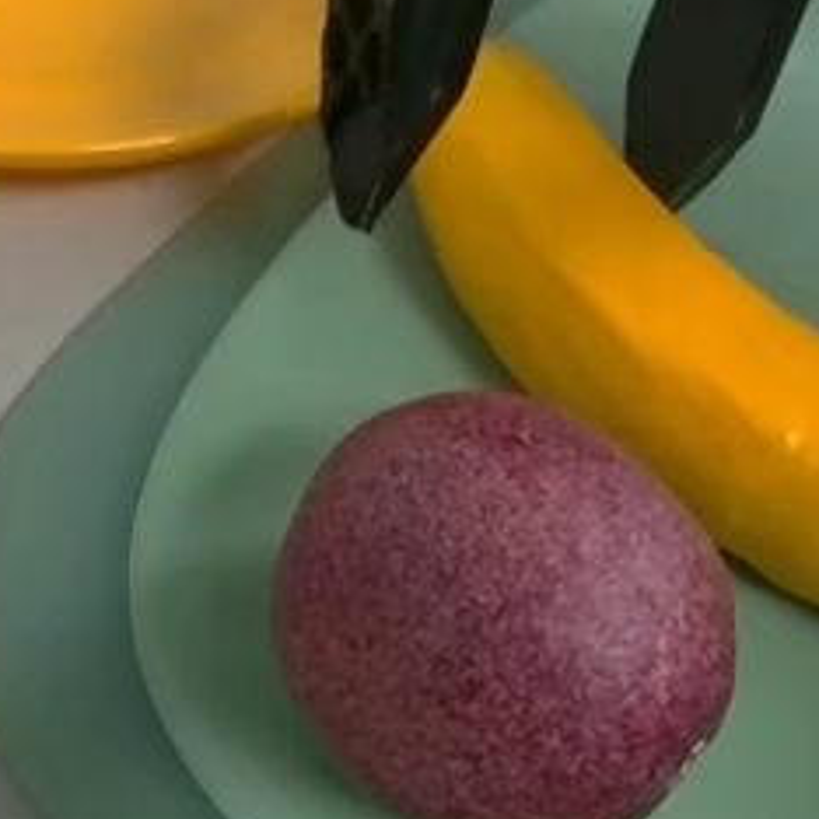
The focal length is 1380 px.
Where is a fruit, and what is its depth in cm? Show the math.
Pixel: (502, 607)
Edges: (315, 478), (682, 771)
Span in pixels = √((682 - 315)² + (771 - 478)²) = 470 px
True span ≈ 5.6 cm
Depth = focal length · true span / span in pixels = 1380 · 5.6 / 470 = 16.4 cm
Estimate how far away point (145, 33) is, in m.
0.293
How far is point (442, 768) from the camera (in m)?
0.161
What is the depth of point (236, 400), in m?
0.232
